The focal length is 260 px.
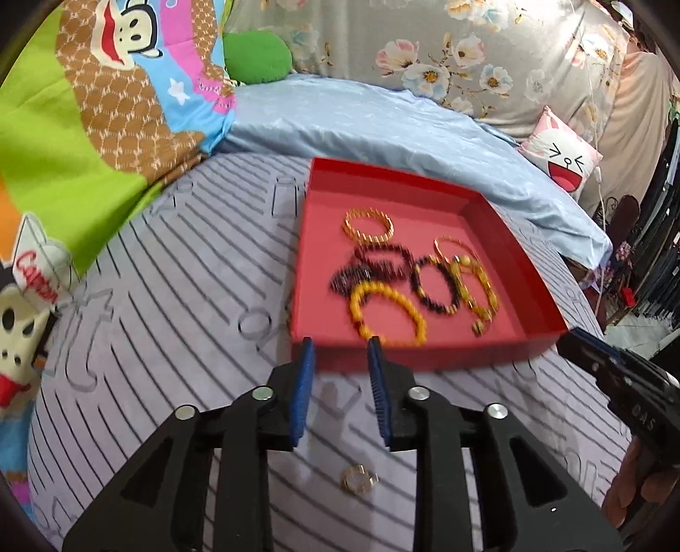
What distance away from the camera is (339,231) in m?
0.274

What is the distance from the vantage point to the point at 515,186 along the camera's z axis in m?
0.477

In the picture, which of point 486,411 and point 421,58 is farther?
point 421,58

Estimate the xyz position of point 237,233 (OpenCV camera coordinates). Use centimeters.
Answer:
(-10.4, -4.4, 24.9)

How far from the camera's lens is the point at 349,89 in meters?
0.843

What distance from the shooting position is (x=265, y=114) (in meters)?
0.431

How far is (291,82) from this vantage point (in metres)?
0.788

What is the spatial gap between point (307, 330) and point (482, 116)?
4.440 ft

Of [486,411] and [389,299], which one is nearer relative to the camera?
[486,411]

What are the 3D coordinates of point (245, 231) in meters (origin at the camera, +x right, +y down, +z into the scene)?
(-0.097, -0.046, 0.252)

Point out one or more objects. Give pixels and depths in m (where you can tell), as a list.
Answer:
- red tray (429, 353): 0.149 m
- gold ring (359, 480)

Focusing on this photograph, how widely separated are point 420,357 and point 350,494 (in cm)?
9.9

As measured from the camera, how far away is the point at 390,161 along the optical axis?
1.478 ft

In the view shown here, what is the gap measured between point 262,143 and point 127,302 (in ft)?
1.198

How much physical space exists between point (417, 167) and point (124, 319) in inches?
19.77

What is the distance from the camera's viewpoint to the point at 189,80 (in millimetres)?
344

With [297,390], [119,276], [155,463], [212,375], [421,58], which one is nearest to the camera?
[155,463]

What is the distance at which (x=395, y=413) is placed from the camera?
0.236 ft
